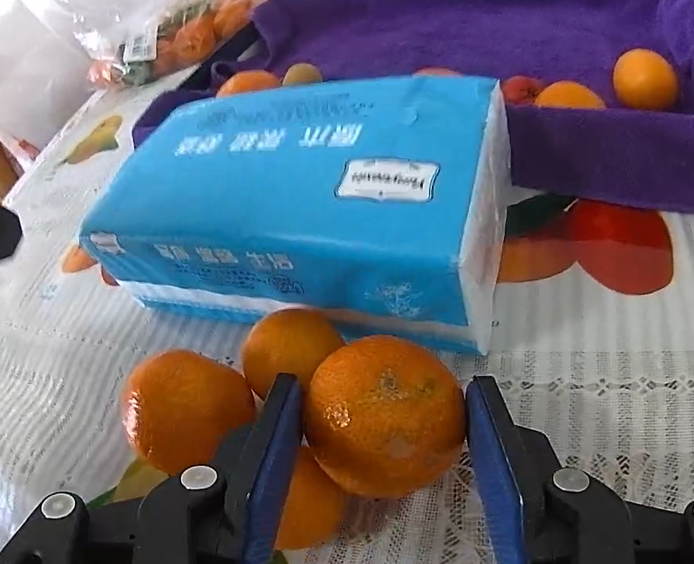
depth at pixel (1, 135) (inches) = 21.7
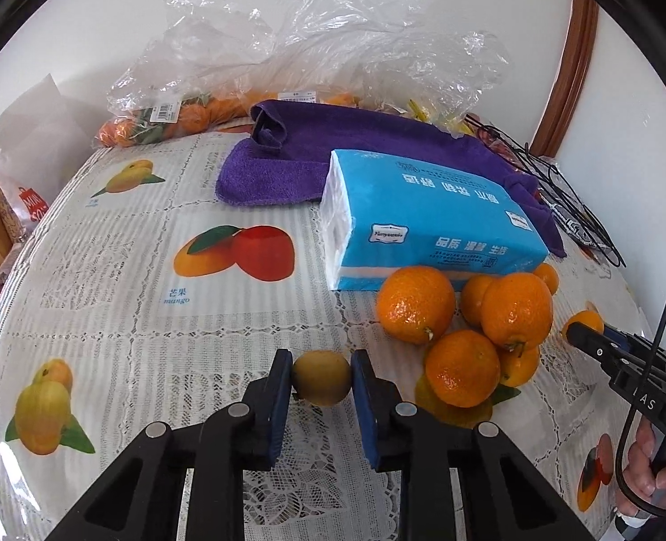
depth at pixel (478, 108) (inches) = 19.2
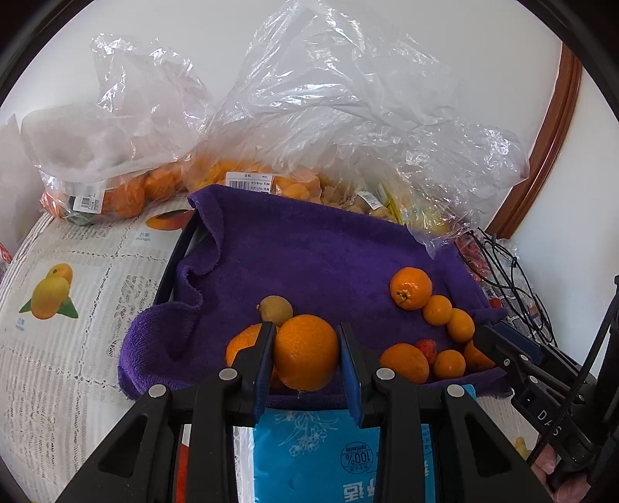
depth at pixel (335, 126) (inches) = 7.9
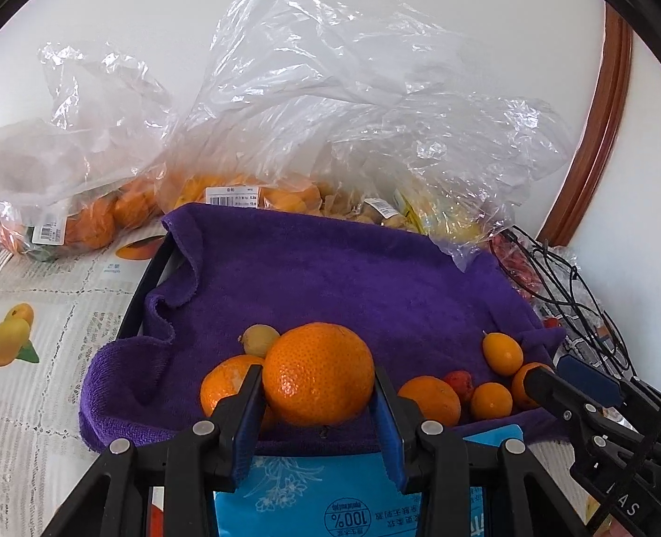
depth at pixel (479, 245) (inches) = 8.9
